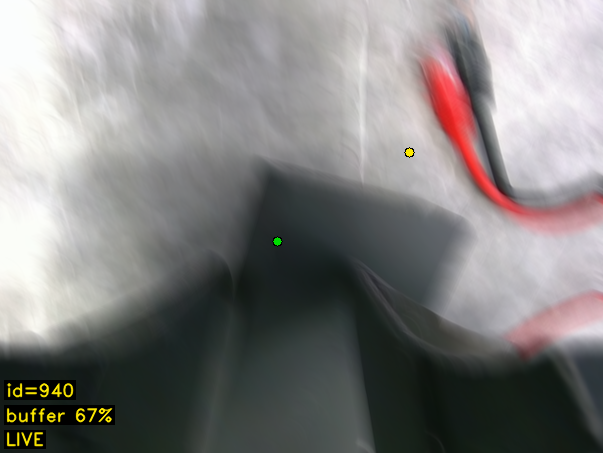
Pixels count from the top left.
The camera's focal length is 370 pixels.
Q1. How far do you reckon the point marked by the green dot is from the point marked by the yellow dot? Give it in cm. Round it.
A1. ~8 cm

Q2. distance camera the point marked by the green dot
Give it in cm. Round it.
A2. ~13 cm

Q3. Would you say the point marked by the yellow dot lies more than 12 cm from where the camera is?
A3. yes

